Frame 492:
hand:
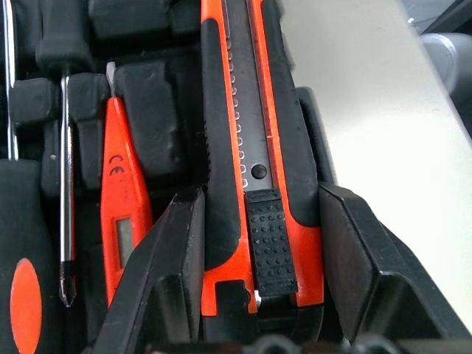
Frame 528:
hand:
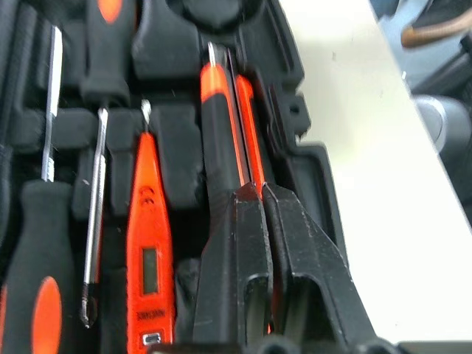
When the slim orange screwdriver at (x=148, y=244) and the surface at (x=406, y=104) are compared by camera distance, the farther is the surface at (x=406, y=104).
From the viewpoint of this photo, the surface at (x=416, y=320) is 13 cm away.
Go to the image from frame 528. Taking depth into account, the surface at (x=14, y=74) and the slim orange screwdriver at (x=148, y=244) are 10 cm apart.
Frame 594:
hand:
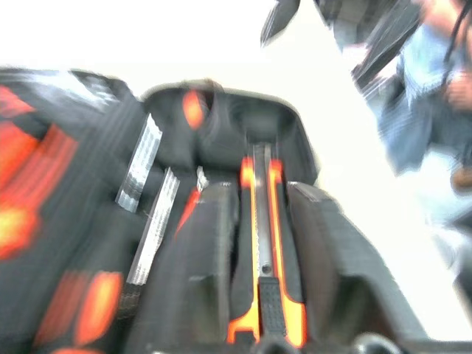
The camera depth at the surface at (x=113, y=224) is 17 cm.
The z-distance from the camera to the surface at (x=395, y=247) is 21 cm.
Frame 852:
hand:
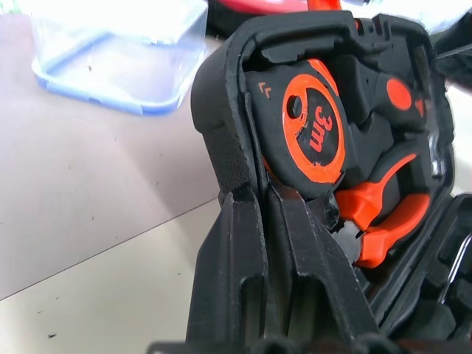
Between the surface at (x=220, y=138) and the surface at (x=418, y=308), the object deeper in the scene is the surface at (x=418, y=308).
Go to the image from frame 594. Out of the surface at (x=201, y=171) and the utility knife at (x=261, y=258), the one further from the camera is the surface at (x=201, y=171).
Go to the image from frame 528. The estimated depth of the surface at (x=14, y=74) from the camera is 13 cm.
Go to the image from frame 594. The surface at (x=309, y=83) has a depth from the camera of 37 cm.
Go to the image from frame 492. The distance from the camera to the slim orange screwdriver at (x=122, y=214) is 10 cm.
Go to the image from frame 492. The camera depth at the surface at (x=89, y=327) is 10 cm.
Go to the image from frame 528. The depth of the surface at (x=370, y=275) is 14 cm.
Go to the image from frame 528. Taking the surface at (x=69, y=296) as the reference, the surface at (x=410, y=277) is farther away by 4 cm.
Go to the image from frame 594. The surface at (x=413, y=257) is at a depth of 20 cm.
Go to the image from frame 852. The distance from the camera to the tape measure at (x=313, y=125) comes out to 11 cm.
